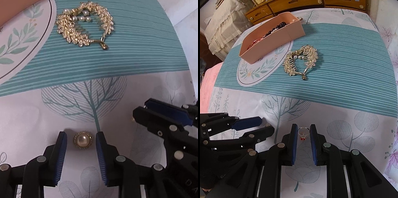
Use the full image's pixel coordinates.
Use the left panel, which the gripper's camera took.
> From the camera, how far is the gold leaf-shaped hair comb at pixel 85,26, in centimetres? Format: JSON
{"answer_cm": 14.2}
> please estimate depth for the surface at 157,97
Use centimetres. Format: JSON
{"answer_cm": 16.4}
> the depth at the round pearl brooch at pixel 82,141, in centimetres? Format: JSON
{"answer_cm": 13.0}
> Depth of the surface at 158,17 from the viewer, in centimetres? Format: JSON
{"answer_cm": 19.2}
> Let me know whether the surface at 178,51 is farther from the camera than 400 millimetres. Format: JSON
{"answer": false}
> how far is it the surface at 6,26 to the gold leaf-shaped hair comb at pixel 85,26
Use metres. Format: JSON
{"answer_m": 0.108}
